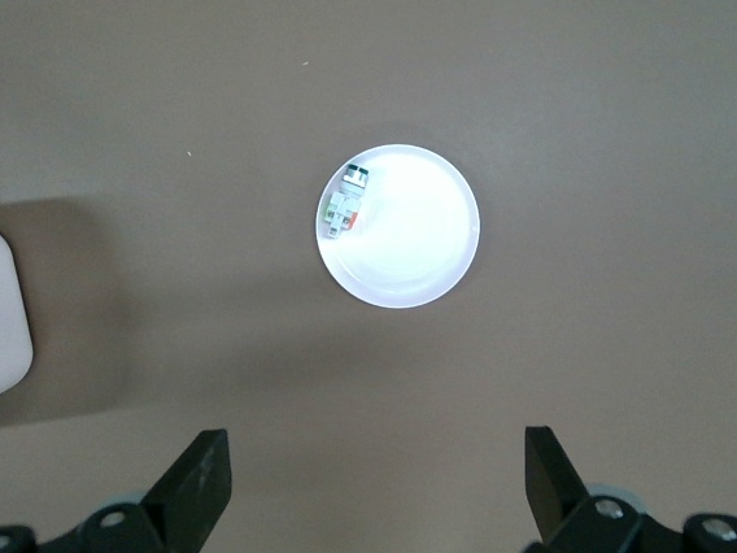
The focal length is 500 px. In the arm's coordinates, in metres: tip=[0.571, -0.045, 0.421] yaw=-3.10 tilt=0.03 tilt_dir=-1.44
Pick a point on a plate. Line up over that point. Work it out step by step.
Plate: at (409, 247)
Spot straight below the gripper: (398, 276)
Error right in the image: about 0.012 m
Error up in the image: about 0.034 m
Image right, in the arm's axes = (cos(yaw), sin(yaw)) = (cos(-3.10), sin(-3.10)) = (-0.999, -0.042)
Image up, in the arm's axes = (-sin(yaw), cos(yaw)) = (0.042, -0.999)
Move = error right * image right + error up * image up = 0.012 * (-0.999, -0.042) + 0.034 * (0.042, -0.999) = (-0.011, -0.034) m
Goal = tip + move = (0.571, -0.045) + (-0.011, -0.034) = (0.560, -0.079) m
Distance to move = sqrt((-0.011)^2 + (-0.034)^2) = 0.036 m
Lined up before the move (within 0.02 m)? 0.036 >= 0.02, so no
